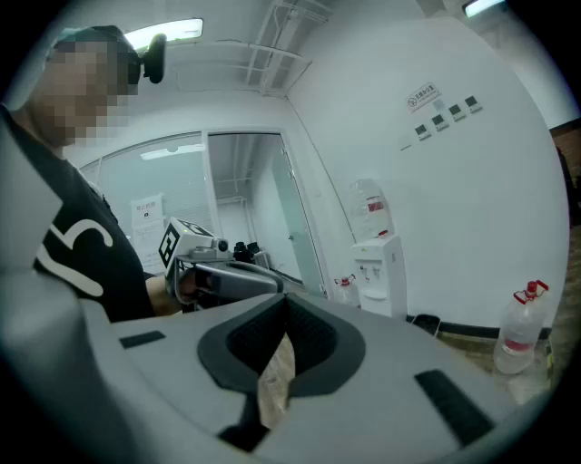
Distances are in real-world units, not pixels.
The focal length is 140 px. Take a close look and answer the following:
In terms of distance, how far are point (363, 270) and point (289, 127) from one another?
193.5 cm

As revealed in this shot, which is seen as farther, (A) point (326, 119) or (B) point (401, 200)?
(A) point (326, 119)

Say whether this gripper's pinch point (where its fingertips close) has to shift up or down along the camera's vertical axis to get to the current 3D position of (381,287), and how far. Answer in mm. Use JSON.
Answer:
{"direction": "down", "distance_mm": 374}

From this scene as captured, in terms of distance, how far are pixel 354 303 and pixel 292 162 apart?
1659 mm

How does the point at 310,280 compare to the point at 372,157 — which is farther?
the point at 310,280

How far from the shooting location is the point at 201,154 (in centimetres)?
117.2

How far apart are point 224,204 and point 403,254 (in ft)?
15.540

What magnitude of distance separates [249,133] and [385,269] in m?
2.010

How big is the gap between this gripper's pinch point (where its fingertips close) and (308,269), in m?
1.784

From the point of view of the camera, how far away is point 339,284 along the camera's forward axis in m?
1.254

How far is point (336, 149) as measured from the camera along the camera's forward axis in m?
1.272

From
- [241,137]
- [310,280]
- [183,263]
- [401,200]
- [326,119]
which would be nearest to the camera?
[183,263]

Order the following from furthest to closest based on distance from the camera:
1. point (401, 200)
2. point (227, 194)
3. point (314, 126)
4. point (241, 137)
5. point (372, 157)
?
point (227, 194)
point (241, 137)
point (314, 126)
point (372, 157)
point (401, 200)

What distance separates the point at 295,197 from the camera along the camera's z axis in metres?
1.622

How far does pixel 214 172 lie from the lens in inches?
136.68

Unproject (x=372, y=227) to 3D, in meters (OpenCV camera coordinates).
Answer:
(0.604, -0.014, 0.917)

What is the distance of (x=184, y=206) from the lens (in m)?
1.070

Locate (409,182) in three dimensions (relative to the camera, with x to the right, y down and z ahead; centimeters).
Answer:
(85.4, -33.1, 76.8)

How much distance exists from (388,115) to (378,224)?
0.853 m

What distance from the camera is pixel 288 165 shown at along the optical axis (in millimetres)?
1588

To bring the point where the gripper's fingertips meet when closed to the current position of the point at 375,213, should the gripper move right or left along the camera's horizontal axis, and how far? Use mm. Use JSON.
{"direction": "right", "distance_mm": 625}

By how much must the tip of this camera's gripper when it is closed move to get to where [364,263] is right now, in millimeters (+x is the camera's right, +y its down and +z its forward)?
(569, 207, 841)

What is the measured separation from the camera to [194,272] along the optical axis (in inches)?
5.69

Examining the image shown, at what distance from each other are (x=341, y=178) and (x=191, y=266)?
146.3 cm

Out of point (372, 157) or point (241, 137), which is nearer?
point (372, 157)

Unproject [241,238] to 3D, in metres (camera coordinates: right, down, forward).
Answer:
(-1.605, 0.324, 4.349)

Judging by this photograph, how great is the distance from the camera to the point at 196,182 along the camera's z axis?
1.128m
